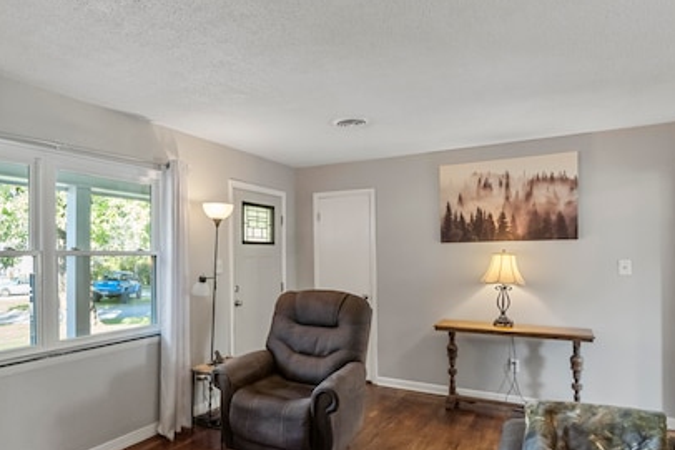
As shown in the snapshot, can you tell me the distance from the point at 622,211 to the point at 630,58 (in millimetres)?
1788

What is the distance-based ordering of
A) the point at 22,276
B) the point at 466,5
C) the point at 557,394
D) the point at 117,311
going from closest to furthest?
the point at 466,5, the point at 22,276, the point at 117,311, the point at 557,394

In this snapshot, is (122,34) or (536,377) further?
(536,377)

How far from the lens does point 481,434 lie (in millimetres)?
3504

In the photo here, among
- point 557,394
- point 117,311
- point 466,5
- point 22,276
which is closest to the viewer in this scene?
point 466,5

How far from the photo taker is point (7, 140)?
7.77ft

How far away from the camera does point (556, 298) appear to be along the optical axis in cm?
415

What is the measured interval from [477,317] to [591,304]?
33.7 inches

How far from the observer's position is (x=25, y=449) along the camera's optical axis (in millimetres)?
2322

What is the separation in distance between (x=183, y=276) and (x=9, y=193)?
1296 millimetres

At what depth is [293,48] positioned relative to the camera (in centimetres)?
223

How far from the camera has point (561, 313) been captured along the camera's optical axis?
4.12 meters

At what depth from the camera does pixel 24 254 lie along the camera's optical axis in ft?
8.03

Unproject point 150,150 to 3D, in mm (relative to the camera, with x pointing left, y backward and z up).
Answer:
(1386, -3287, 546)

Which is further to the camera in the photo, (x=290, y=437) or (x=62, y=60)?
(x=290, y=437)

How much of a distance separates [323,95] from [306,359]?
5.90ft

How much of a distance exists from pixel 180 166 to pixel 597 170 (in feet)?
10.9

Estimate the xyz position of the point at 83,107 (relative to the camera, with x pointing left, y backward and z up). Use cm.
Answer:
(163, -281, 75)

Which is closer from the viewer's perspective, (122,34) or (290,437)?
(122,34)

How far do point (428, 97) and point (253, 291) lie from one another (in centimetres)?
242

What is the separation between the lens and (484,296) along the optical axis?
14.3 feet

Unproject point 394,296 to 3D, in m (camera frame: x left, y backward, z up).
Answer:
(-0.53, -4.70, -0.72)

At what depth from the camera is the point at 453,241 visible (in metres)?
4.48
